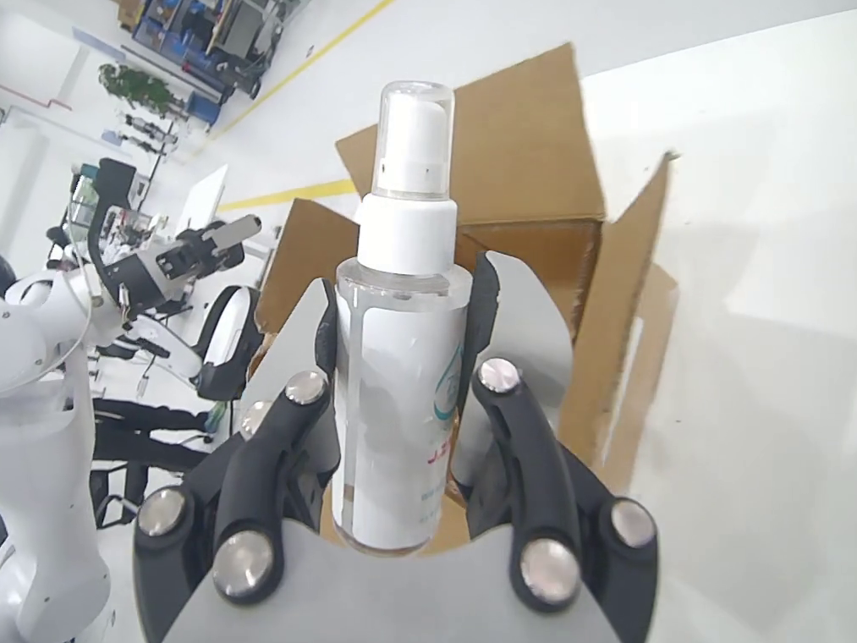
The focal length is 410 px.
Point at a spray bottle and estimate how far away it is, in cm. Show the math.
Location: (404, 294)
Endpoints: (339, 317), (464, 319)
Apparent size = sqrt((464 - 339)**2 + (319 - 317)**2) = 125 px
Real size ~ 3.4 cm
Depth = focal length * real size / apparent size = 410 * 3.4 / 125 = 11.2 cm
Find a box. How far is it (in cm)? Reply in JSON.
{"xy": [524, 178], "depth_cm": 32.1}
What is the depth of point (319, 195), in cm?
264.6
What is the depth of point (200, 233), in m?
0.415
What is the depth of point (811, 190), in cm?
33.9
